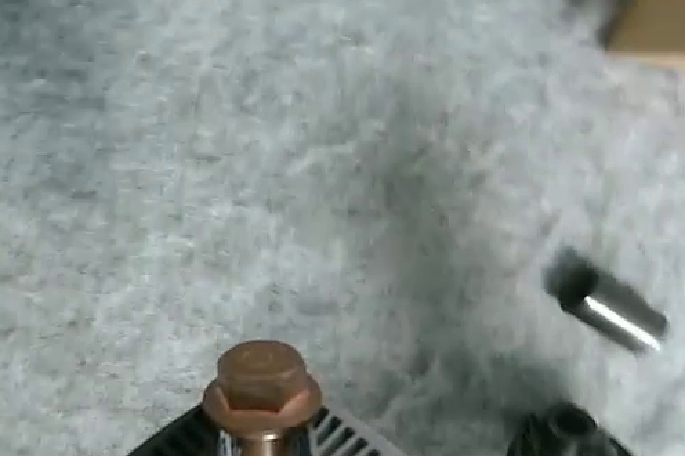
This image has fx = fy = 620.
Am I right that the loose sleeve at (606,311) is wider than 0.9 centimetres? yes
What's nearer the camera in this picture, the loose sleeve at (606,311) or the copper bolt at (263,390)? The copper bolt is closer to the camera.
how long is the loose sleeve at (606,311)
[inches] About 2 inches, I think.
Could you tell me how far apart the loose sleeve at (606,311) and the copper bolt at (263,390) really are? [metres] Looks like 0.16 metres.
